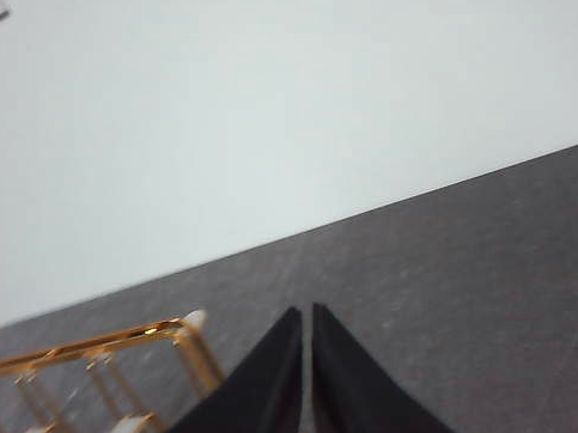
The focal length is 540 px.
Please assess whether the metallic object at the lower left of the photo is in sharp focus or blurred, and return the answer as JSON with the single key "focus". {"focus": "blurred"}
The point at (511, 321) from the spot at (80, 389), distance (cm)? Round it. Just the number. 53
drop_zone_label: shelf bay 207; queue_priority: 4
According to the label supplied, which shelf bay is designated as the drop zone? The designated drop zone is shelf bay 207.
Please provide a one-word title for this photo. Rack
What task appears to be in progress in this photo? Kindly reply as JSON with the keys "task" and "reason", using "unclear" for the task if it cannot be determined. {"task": "unclear", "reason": "No item is visibly being held or moved, so the view does not establish a particular activity."}
